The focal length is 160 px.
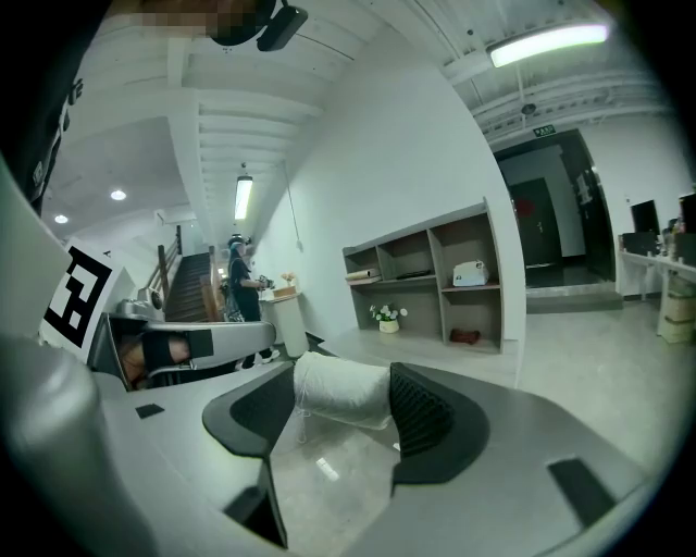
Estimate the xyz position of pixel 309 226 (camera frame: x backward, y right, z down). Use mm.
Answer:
(-1597, -375, -550)

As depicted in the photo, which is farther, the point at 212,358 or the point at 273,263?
the point at 273,263

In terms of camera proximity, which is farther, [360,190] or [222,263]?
[222,263]

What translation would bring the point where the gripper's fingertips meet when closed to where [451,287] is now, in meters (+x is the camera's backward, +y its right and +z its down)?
(-0.506, 0.446, -0.025)

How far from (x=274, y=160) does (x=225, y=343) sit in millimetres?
2450

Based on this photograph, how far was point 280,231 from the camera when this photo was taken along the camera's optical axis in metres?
2.23

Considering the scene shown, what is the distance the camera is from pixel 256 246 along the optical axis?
3.60 metres

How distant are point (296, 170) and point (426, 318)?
1903 mm

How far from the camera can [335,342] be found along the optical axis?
991 millimetres

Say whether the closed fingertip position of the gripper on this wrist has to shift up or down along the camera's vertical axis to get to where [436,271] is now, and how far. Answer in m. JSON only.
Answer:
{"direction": "up", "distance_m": 0.093}

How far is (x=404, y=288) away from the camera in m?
0.92

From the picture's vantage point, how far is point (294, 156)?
5.135ft

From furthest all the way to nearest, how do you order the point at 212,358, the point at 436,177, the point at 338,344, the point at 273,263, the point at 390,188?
the point at 273,263 > the point at 338,344 > the point at 390,188 > the point at 436,177 > the point at 212,358

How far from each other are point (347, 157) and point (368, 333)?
4.063ft

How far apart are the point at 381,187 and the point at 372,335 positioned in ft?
2.94

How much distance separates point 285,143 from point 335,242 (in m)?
1.45

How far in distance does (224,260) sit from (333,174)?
381.2 centimetres

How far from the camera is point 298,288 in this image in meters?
2.12

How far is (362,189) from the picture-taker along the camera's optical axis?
0.99 metres

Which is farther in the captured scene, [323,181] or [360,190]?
[323,181]

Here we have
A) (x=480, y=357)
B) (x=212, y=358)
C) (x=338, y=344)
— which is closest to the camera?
(x=212, y=358)

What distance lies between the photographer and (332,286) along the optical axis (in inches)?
58.86

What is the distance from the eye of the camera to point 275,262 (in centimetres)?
264.6

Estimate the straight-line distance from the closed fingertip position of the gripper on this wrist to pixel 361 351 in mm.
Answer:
765

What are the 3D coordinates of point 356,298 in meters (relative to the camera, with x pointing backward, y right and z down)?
(-1.124, 0.068, 0.123)

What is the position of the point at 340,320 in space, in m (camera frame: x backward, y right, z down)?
(-1.489, -0.050, 0.366)

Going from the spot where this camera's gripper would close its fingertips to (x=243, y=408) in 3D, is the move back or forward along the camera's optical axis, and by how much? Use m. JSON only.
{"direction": "back", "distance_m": 0.058}
